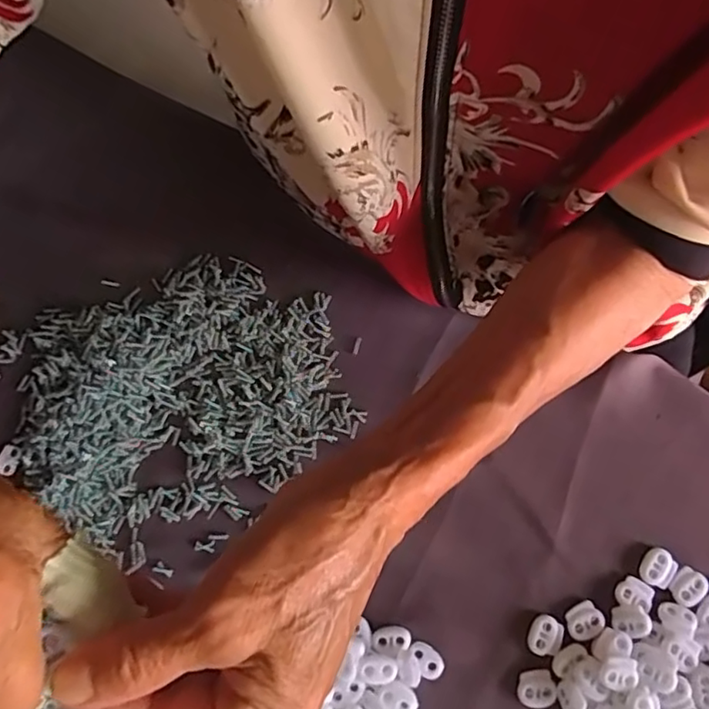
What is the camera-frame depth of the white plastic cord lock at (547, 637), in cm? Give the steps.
Opposite edges: (544, 613), (544, 656)
Actual size across the view ~ 2.5 cm
Apparent size = 656 - 613 = 43 px
Focal length ~ 600 px
Depth = focal length * actual size / apparent size = 600 * 2.5 / 43 = 34.9 cm
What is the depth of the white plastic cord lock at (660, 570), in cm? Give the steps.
Opposite edges: (666, 550), (649, 585)
Actual size across the view ~ 2.3 cm
Apparent size = sqrt((666 - 649)**2 + (585 - 550)**2) = 39 px
Depth = focal length * actual size / apparent size = 600 * 2.3 / 39 = 35.4 cm
